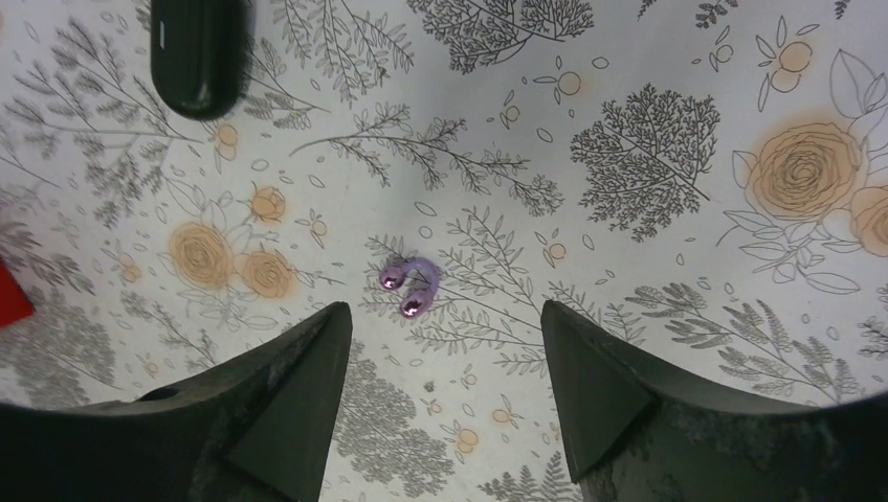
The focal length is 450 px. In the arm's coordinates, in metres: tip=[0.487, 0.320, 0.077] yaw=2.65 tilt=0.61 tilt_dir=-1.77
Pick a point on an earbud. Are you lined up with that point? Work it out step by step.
Earbud: at (393, 274)
Where the gripper would land if it went straight down: (476, 251)
Gap right in the picture ≈ -0.040 m
Gap up in the picture ≈ -0.012 m
Picture right, in the arm's axes = (cos(yaw), sin(yaw)) = (cos(2.65), sin(2.65)) = (-0.882, 0.472)
Picture up, in the arm's axes = (-sin(yaw), cos(yaw)) = (-0.472, -0.882)
Move = gap right * picture right + gap up * picture up = -0.040 * (-0.882, 0.472) + (-0.012) * (-0.472, -0.882) = (0.041, -0.008) m
Goal = tip + move = (0.487, 0.320) + (0.041, -0.008) = (0.528, 0.312) m
Distance to move = sqrt(0.041^2 + (-0.008)^2) = 0.042 m
Lined up (within 0.02 m)? 0.042 >= 0.02, so no
